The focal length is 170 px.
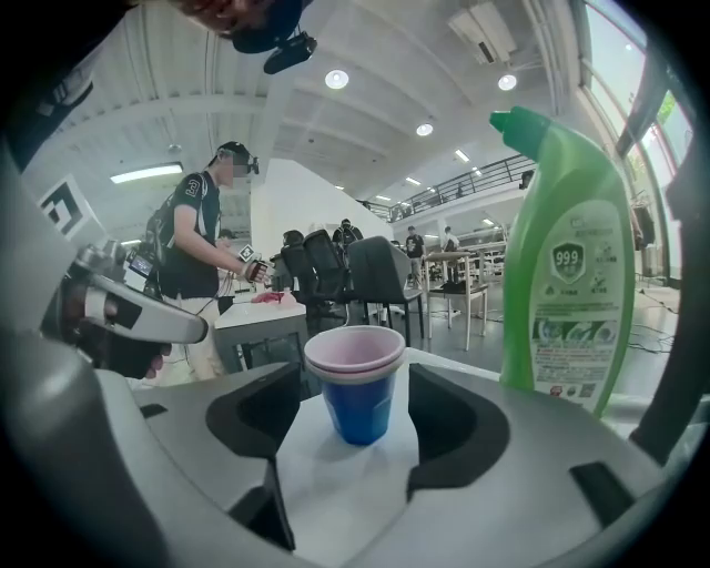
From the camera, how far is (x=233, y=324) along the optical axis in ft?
1.97

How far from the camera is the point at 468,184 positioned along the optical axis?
435.4cm

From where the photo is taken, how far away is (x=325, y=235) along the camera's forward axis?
1.23 meters

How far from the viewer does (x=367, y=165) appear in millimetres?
6778

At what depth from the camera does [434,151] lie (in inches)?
186.86

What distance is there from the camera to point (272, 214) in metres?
2.97

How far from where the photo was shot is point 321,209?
12.449 feet

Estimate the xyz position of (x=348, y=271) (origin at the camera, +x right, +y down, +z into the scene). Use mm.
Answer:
(-52, -66, 1339)

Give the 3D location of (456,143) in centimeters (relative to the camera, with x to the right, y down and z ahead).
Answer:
(336.2, -451.4, 412.0)

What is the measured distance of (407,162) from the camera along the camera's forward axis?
18.386ft

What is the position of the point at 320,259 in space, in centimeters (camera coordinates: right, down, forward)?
(-31.2, -18.0, 145.0)

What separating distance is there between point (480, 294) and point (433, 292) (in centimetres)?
35.8

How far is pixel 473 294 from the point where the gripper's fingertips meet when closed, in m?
1.19

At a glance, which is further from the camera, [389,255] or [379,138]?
[379,138]

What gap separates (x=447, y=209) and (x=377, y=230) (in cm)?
255.0

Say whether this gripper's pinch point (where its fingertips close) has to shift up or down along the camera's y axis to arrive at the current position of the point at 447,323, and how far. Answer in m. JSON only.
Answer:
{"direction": "down", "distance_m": 0.400}

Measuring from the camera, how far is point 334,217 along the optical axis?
4.00 metres

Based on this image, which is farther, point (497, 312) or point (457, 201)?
point (457, 201)

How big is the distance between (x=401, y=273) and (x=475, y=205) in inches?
203.06

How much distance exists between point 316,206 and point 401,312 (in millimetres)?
3092

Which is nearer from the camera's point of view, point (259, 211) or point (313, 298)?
point (313, 298)

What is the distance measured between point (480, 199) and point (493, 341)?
4.94 m

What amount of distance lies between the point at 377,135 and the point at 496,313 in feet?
22.71

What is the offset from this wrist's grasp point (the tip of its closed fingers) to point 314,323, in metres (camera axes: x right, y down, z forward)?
(-0.472, 0.465, 1.788)

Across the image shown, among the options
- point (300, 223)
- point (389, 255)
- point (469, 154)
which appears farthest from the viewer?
point (469, 154)

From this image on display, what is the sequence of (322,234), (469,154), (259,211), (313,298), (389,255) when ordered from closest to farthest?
(389,255)
(322,234)
(313,298)
(259,211)
(469,154)

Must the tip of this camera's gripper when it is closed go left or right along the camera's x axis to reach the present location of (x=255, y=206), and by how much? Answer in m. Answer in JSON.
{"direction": "left", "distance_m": 1.721}
